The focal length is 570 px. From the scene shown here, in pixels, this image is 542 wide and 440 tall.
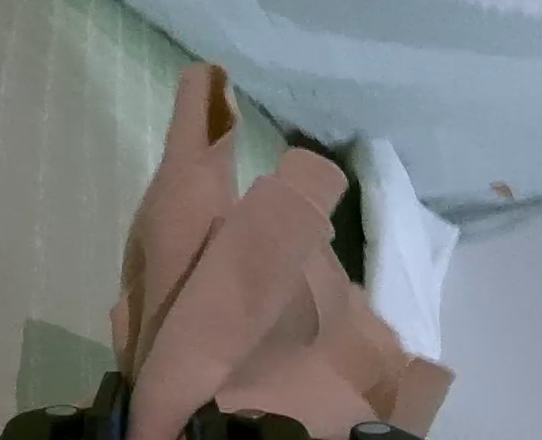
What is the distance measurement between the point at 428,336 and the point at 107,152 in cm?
53.8

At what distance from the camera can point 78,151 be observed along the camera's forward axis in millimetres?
332

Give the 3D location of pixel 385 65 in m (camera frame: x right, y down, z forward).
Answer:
(0.122, -0.157, 0.561)

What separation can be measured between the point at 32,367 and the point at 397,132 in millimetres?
564

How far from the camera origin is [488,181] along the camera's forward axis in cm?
81.4

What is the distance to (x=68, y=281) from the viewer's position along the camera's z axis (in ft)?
0.926

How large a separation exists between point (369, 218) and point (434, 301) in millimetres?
201

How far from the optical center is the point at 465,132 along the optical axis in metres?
0.697

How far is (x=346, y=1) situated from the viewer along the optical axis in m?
0.465

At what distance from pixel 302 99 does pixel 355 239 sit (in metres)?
0.197

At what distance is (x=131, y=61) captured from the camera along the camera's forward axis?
447mm

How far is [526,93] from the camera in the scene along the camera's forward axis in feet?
2.008

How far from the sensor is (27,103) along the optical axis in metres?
0.298

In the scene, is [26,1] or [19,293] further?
[26,1]

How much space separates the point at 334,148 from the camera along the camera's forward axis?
75.6 centimetres

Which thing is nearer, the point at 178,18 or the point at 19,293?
the point at 19,293

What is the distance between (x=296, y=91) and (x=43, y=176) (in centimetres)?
36.1

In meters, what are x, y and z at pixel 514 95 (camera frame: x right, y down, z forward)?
(0.294, -0.145, 0.617)

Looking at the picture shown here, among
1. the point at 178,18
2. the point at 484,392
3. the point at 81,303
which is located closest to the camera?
the point at 81,303

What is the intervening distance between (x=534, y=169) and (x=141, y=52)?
59.3cm

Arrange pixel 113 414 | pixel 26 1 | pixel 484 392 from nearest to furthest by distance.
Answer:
pixel 113 414
pixel 26 1
pixel 484 392

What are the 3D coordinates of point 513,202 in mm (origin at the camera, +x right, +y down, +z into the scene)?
(396, -29, 855)

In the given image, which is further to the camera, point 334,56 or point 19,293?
point 334,56
